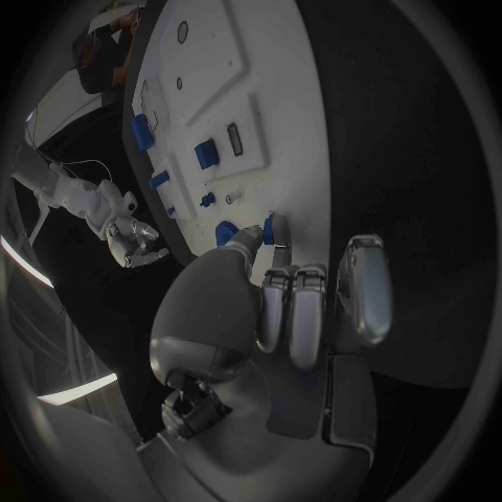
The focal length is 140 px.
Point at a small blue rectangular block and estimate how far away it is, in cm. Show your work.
Position in the image: (206, 152)
Edges: (203, 143), (211, 165)
Size in the image = sqrt((211 - 203)^2 + (165 - 143)^2) = 23 px
True size: about 2.1 cm
Distance from the camera = focal length * true size / size in the image = 140 * 2.1 / 23 = 12.8 cm
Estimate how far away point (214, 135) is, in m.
0.124
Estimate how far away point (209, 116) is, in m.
0.123
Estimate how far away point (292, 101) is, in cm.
7.7
